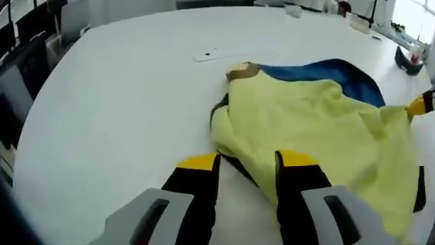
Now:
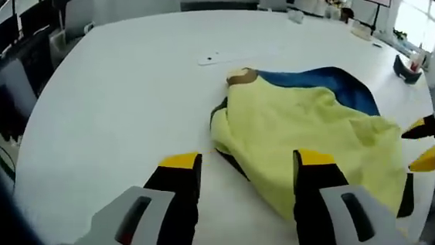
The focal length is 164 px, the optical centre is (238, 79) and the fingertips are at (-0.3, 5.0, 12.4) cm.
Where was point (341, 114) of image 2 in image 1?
[348, 107]
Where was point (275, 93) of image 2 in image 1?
[278, 88]
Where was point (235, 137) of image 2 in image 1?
[238, 135]
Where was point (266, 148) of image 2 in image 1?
[273, 147]
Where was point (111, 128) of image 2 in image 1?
[106, 131]
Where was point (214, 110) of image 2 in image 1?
[214, 109]
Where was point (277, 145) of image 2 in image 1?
[283, 142]
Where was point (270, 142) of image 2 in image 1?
[274, 139]
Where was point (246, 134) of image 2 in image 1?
[249, 132]
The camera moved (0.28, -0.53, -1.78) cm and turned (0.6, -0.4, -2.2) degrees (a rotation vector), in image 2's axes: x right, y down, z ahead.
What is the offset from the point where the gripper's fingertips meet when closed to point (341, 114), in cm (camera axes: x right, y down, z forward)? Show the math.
Match in image 1: (348, 107)
Lens distortion: too large to triangulate
Depth by eye ~ 22.8 cm
Right of the camera ~ 17.1 cm
Down from the camera ~ 5.8 cm
Offset = (right, down, depth) - fingertips = (17.1, 5.8, 22.8) - (-0.3, 5.0, 12.4) = (17.4, 0.8, 10.4) cm
Between the fingers? no
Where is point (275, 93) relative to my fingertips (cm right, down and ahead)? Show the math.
Match in image 1: (278, 88)
Lens distortion: small
Without the rotation = (278, 88) rotated by (-0.6, 0.4, 2.2) degrees = (279, 91)
Disparity in x = 279 - 275 = 4 px, too small to triangulate
Depth by eye ~ 27.9 cm
Right of the camera ~ 6.4 cm
Down from the camera ~ 2.5 cm
Offset = (right, down, depth) - fingertips = (6.4, 2.5, 27.9) - (-0.3, 5.0, 12.4) = (6.7, -2.5, 15.5) cm
Between the fingers? no
